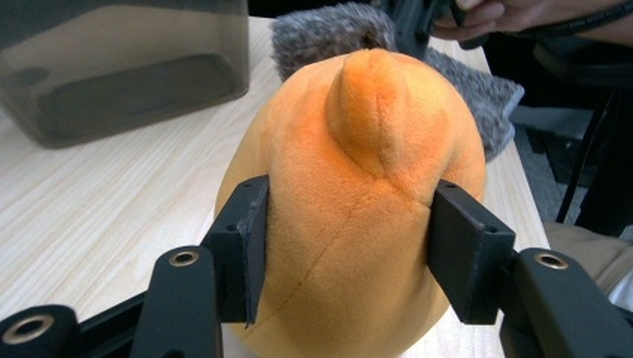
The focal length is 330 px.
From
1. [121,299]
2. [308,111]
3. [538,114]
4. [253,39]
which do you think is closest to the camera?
[308,111]

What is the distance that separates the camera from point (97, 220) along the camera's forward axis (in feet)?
0.724

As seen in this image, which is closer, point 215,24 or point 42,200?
point 42,200

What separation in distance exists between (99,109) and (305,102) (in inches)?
9.81

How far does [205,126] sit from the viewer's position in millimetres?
298

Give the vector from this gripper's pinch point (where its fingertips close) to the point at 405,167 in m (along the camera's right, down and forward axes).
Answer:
(0.013, -0.010, -0.030)

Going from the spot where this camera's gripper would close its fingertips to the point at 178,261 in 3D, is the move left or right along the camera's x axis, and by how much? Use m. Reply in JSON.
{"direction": "left", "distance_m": 0.037}

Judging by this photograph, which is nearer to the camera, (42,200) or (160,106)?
(42,200)

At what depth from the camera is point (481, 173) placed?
107 mm

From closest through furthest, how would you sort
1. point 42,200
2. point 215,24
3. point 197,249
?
point 197,249, point 42,200, point 215,24

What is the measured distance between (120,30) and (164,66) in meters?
0.042

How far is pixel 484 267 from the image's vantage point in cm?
6.9

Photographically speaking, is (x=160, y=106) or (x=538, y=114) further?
(x=538, y=114)

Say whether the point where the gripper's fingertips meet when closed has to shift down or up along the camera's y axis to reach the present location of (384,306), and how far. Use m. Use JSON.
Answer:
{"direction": "down", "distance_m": 0.027}

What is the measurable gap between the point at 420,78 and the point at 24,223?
10.52 inches

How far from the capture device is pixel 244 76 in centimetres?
32.2

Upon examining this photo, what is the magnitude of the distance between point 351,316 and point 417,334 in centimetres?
2.9

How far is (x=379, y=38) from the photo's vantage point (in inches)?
6.12

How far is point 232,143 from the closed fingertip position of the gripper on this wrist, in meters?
0.191

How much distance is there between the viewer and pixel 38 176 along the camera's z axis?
9.81 inches

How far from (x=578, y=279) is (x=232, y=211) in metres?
0.072

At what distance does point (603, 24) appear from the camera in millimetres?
266

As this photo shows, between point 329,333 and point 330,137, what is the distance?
0.172ft

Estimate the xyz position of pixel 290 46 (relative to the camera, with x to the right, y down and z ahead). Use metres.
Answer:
(-0.012, -0.063, 0.153)

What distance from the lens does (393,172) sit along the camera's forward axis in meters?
0.083

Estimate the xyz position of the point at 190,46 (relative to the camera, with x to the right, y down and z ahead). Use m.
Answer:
(-0.106, -0.111, 0.270)

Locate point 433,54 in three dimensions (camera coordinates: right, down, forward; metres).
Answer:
(0.068, -0.072, 0.186)
